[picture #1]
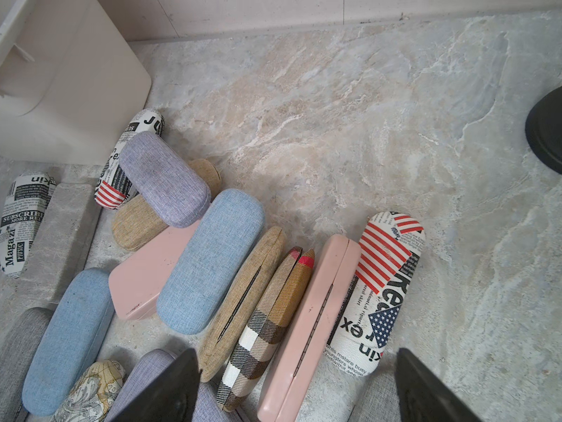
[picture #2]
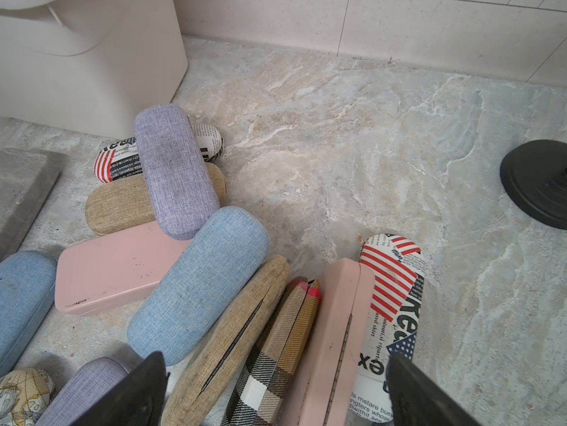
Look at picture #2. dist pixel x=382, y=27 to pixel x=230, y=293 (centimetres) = 44.5
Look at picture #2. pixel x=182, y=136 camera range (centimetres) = 25.5
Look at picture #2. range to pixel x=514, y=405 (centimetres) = 21.9
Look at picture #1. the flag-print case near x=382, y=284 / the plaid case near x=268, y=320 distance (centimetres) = 11.3
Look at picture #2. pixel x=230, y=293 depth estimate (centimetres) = 20.7
